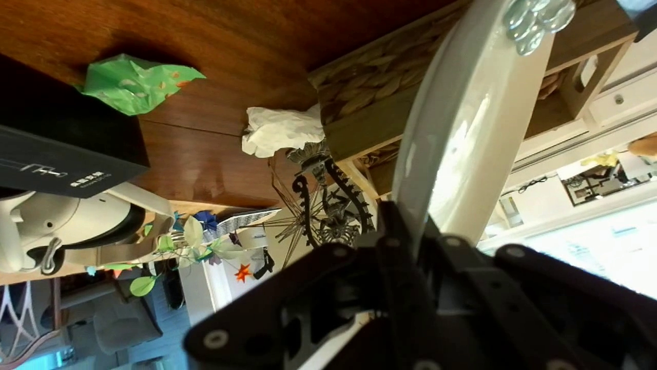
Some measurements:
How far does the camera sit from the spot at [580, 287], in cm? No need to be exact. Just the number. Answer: 10
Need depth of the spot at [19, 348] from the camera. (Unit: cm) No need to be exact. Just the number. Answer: 162
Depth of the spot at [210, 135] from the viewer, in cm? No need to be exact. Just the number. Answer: 52
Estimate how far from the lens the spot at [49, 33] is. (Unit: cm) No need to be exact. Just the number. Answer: 28
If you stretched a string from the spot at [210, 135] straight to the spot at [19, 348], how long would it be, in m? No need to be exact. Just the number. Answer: 1.78
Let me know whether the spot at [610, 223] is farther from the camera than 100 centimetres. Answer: Yes
